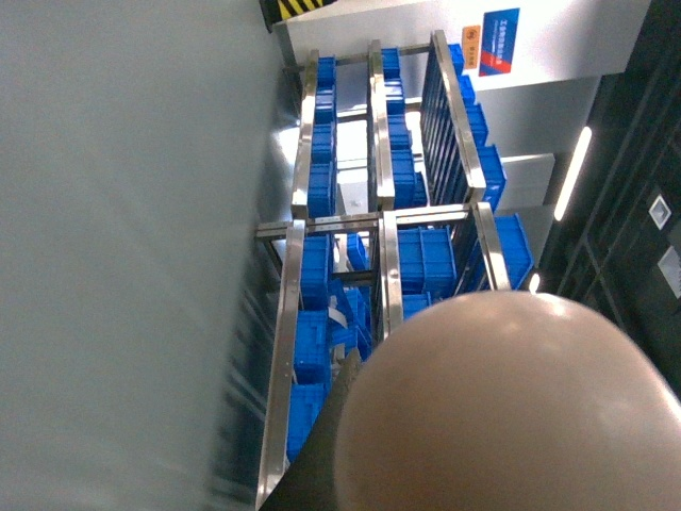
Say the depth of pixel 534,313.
0.081 metres

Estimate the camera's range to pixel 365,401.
0.085 metres

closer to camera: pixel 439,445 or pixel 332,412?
pixel 439,445

